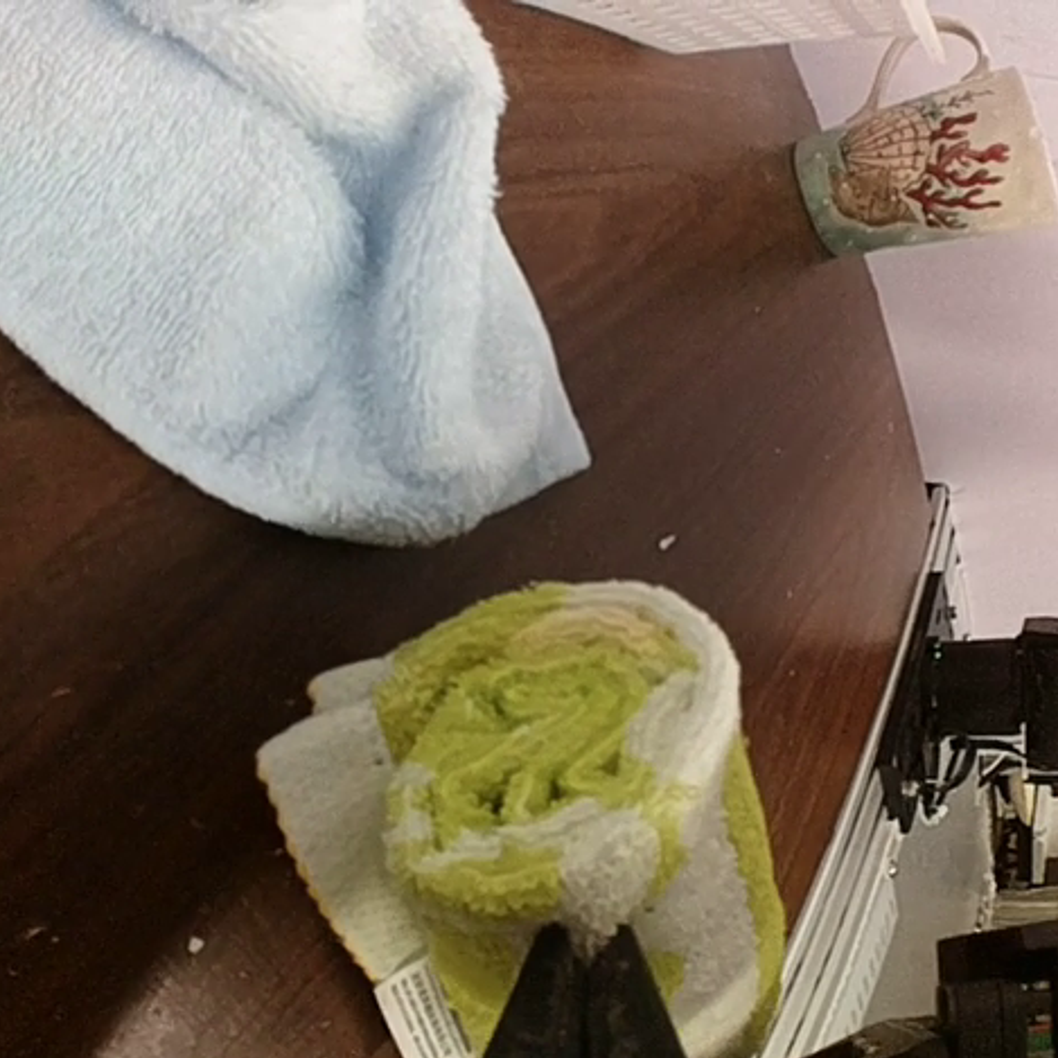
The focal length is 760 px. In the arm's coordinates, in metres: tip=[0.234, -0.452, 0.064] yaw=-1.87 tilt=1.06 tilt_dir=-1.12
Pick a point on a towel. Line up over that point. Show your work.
Towel: at (508, 777)
Going straight down, the gripper lands at: (388, 905)
Error right in the image ≈ -0.011 m (as if seen from straight overhead; perspective puts the point's pixel right of the landing spot)
Error up in the image ≈ 0.025 m
Image right, in the arm's axes = (cos(yaw), sin(yaw)) = (cos(-1.87), sin(-1.87)) = (-0.295, -0.956)
Image up, in the arm's axes = (-sin(yaw), cos(yaw)) = (0.956, -0.295)
Move = error right * image right + error up * image up = -0.011 * (-0.295, -0.956) + 0.025 * (0.956, -0.295) = (0.027, 0.003) m
Target = tip + move = (0.234, -0.452) + (0.027, 0.003) = (0.261, -0.449) m
Length of the move = sqrt(0.027^2 + 0.003^2) = 0.027 m
Lined up to begin with (within 0.02 m)? 0.027 >= 0.02, so no
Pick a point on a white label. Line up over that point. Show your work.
White label: at (429, 1036)
Going straight down, the gripper lands at: (388, 905)
Error right in the image ≈ 0.013 m
Error up in the image ≈ -0.031 m
Image right, in the arm's axes = (cos(yaw), sin(yaw)) = (cos(-1.87), sin(-1.87)) = (-0.295, -0.956)
Image up, in the arm's axes = (-sin(yaw), cos(yaw)) = (0.956, -0.295)
Move = error right * image right + error up * image up = 0.013 * (-0.295, -0.956) + (-0.031) * (0.956, -0.295) = (-0.033, -0.003) m
Target = tip + move = (0.234, -0.452) + (-0.033, -0.003) = (0.201, -0.455) m
Length of the move = sqrt((-0.033)^2 + (-0.003)^2) = 0.033 m
Lined up to begin with (within 0.02 m)? 0.033 >= 0.02, so no
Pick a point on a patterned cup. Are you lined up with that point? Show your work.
Patterned cup: at (950, 163)
Going straight down, the gripper lands at: (388, 905)
Error right in the image ≈ 0.247 m
Error up in the image ≈ 0.300 m
Image right, in the arm's axes = (cos(yaw), sin(yaw)) = (cos(-1.87), sin(-1.87)) = (-0.295, -0.956)
Image up, in the arm's axes = (-sin(yaw), cos(yaw)) = (0.956, -0.295)
Move = error right * image right + error up * image up = 0.247 * (-0.295, -0.956) + 0.300 * (0.956, -0.295) = (0.214, -0.325) m
Target = tip + move = (0.234, -0.452) + (0.214, -0.325) = (0.448, -0.777) m
Length of the move = sqrt(0.214^2 + (-0.325)^2) = 0.389 m
Lined up (within 0.02 m)? 0.389 >= 0.02, so no
